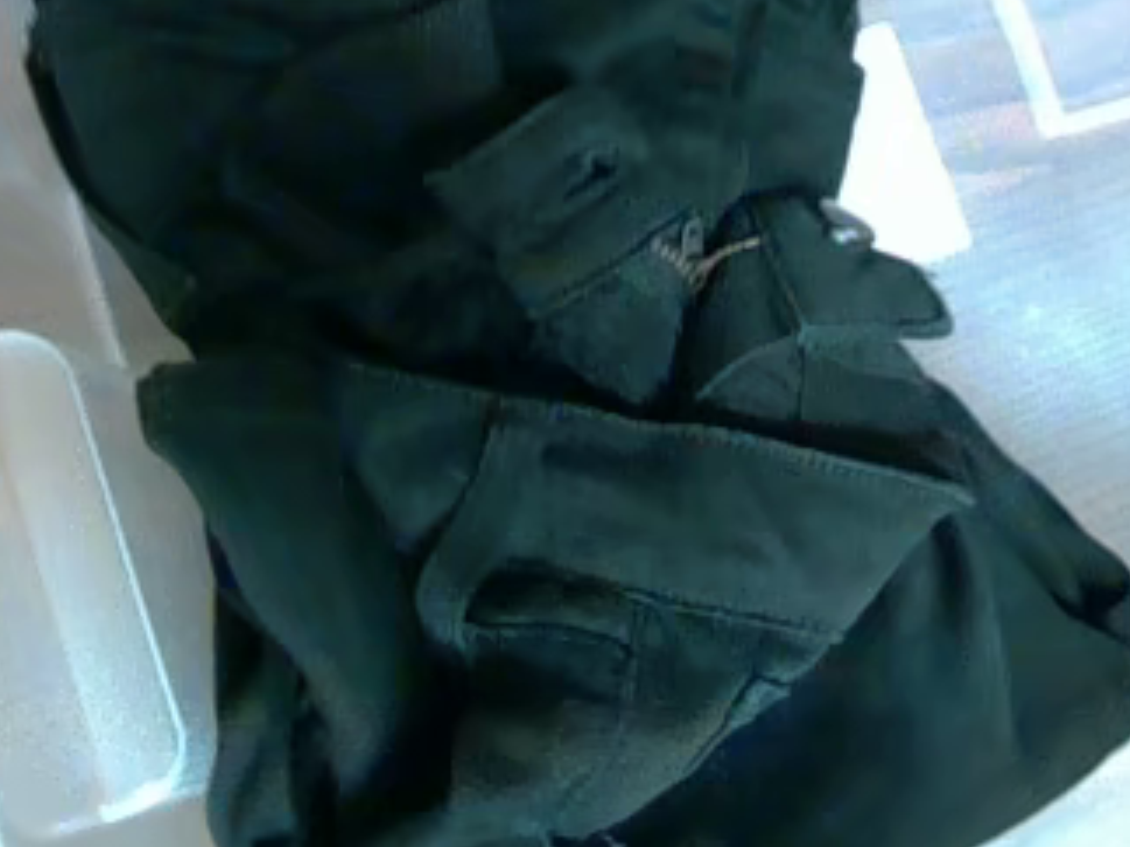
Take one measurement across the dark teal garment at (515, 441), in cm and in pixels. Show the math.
True size ≈ 16.8 cm
Endpoints: (207, 524), (948, 326)
Apparent size = √((948 - 207)² + (524 - 326)²) = 767 px
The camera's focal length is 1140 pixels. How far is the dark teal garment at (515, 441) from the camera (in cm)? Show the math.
Depth = focal length × true size / apparent size = 1140 × 16.8 / 767 = 25.0 cm
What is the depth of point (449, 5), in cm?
23.7
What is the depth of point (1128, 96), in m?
0.346
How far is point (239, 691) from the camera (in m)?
0.223
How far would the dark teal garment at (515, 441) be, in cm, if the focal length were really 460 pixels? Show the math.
Depth = focal length × true size / apparent size = 460 × 16.8 / 767 = 10.1 cm
